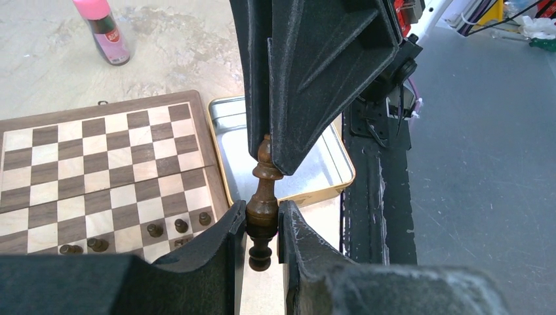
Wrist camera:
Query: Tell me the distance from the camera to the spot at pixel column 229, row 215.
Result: Depth: 4.7 in.
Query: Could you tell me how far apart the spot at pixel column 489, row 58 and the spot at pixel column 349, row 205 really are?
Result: My estimate is 20.9 in.
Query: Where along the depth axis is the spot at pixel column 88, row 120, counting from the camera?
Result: It's about 16.2 in away.
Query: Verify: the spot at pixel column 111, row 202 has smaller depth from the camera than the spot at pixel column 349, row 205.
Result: yep
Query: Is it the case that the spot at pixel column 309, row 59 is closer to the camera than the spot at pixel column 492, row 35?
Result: yep
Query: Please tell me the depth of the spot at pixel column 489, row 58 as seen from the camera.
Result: It's 25.5 in away.
